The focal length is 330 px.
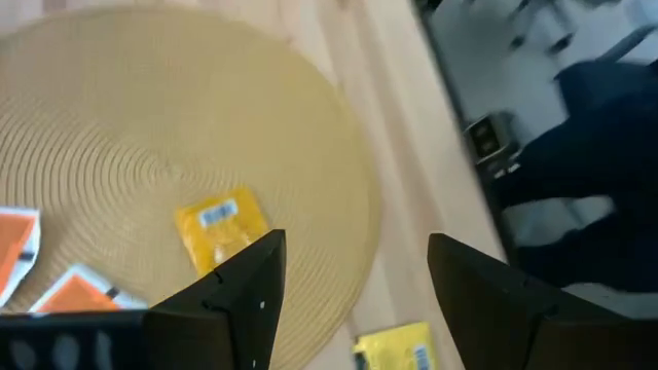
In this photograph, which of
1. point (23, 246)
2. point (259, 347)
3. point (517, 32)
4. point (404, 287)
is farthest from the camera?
point (517, 32)

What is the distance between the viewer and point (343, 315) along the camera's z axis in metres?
0.283

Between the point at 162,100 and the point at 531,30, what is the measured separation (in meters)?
2.234

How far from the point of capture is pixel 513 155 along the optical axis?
34.3cm

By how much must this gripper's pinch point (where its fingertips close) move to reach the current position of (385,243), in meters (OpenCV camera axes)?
(0.040, 0.033, 0.208)

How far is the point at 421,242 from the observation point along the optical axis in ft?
1.082

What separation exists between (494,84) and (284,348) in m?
1.759

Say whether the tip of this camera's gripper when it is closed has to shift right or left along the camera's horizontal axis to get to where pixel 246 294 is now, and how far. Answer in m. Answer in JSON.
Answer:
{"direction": "left", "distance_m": 0.028}

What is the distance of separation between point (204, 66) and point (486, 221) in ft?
1.096

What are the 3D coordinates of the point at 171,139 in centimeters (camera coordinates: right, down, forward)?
(-14.0, -4.3, 28.9)

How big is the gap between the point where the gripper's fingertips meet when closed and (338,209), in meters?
0.204

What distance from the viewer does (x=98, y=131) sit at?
0.898 ft

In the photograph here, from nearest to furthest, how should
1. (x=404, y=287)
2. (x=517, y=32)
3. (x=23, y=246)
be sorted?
(x=23, y=246)
(x=404, y=287)
(x=517, y=32)

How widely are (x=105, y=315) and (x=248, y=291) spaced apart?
0.111 feet

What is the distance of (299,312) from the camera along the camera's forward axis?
0.273 m

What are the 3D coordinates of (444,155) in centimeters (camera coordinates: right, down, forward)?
(12.7, -3.7, 37.6)

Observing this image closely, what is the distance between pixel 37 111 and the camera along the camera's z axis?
26.5cm

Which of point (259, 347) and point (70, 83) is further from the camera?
point (70, 83)

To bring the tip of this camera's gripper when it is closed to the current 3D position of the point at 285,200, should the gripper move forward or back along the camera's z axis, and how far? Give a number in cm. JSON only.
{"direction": "forward", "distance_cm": 19.2}

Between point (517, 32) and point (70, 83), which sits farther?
point (517, 32)

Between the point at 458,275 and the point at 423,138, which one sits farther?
the point at 423,138

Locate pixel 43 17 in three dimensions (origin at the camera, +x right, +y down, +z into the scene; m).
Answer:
(-0.255, -0.150, 0.292)

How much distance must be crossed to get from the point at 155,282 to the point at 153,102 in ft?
0.514

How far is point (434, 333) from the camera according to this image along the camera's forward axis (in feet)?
0.992

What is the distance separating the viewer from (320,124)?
0.338 meters

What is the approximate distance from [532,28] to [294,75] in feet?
7.018

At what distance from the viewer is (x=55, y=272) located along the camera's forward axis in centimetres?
23.2
